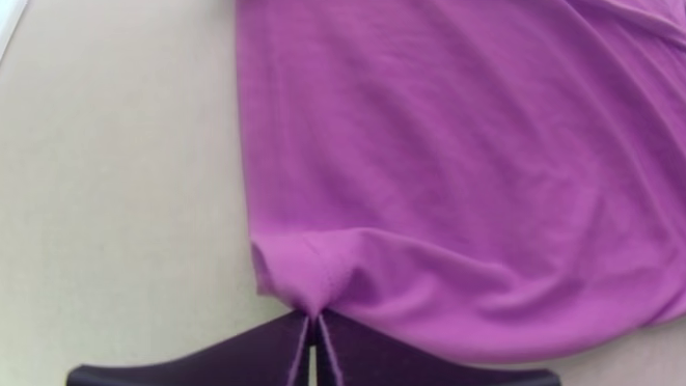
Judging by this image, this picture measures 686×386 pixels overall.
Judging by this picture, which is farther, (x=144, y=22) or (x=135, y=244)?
(x=144, y=22)

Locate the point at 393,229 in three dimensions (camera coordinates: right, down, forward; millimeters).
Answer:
(22, 16, 154)

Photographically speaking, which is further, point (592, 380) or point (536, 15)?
point (536, 15)

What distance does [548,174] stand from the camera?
0.530 feet

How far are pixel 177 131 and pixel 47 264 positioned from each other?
0.354ft

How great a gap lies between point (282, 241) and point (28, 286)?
15.8 cm

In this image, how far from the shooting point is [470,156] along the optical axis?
0.164 metres

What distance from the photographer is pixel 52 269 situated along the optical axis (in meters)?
0.145

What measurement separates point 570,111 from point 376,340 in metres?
0.178

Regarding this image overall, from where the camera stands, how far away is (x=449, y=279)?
0.484ft

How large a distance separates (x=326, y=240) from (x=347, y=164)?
3.6 cm

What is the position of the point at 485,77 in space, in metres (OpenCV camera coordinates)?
(0.076, -0.062, 0.174)

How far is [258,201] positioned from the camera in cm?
15.7

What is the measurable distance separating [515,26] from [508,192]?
0.109m

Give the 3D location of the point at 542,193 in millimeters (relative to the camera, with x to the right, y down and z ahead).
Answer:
(99, -2, 159)

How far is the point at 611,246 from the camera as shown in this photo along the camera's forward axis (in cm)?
15.2

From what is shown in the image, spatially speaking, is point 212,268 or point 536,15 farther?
point 536,15

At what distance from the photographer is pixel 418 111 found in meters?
0.168

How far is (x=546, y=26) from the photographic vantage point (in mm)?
186

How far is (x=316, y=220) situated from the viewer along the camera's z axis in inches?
6.11

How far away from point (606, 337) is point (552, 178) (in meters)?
0.088
